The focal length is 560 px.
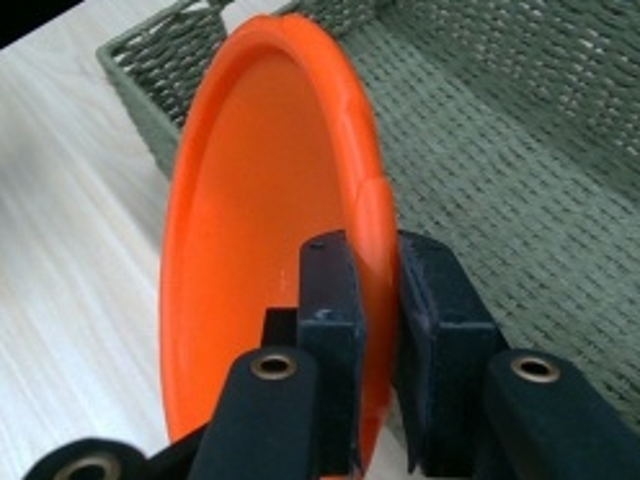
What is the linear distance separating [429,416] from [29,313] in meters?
0.397

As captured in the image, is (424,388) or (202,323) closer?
(424,388)

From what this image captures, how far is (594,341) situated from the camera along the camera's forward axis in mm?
347

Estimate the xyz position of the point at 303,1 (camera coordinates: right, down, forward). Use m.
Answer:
(-0.013, -0.184, 0.428)

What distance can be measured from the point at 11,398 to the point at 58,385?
0.109 ft

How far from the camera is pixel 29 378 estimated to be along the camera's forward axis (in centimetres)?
38.0

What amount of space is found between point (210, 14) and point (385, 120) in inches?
6.05

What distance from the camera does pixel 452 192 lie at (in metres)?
0.406

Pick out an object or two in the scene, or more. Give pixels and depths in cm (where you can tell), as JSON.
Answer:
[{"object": "woven basket", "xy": [594, 120], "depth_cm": 40.2}, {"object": "orange plate", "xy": [264, 210]}]

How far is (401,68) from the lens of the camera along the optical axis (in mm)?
465

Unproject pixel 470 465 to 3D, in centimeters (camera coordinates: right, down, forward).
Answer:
(2.1, 3.2, 7.9)

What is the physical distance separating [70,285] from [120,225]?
0.056 m

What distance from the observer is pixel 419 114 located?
44.1cm

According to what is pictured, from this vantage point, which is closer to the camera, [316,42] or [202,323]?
[316,42]

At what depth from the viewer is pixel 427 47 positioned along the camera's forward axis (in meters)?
0.473

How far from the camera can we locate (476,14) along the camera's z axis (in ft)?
1.417

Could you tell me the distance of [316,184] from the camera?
17.9 centimetres
